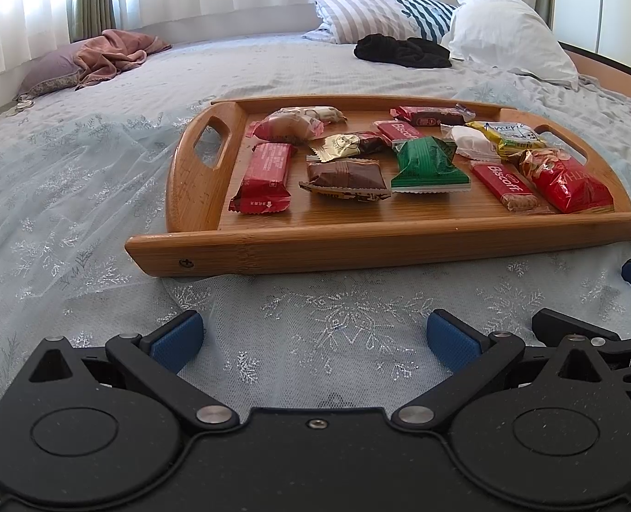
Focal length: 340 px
Operator: Farther one, the surface at (242, 263) or the surface at (35, 119)?
Robot: Between the surface at (242, 263) and the surface at (35, 119), the greater distance from the camera belongs to the surface at (35, 119).
Operator: How far away from the viewer does the surface at (429, 199) sit? Round it.
Robot: The distance from the camera to the surface at (429, 199) is 22 cm.
Operator: Depth-wise, which is further back, the surface at (252, 328) or the surface at (327, 165)?
Robot: Of the surface at (252, 328) and the surface at (327, 165), the camera is farther from the surface at (327, 165).
